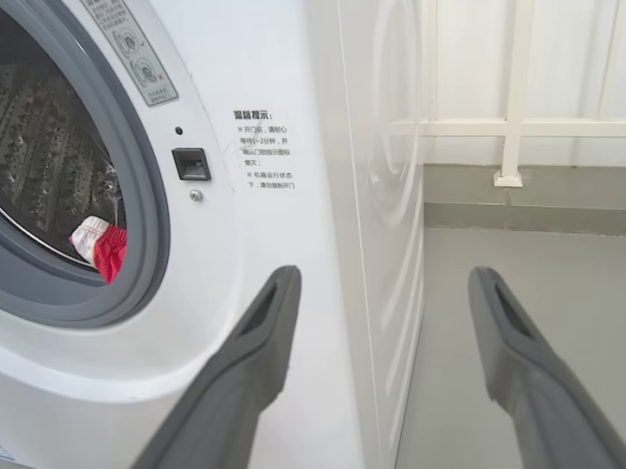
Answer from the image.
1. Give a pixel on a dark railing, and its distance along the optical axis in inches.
No dark railing in view, so I can't say.
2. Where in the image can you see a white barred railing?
<519, 36>
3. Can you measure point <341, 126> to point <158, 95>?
They're about 4.5 inches apart.
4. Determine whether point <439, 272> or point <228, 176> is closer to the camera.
It's point <228, 176>.
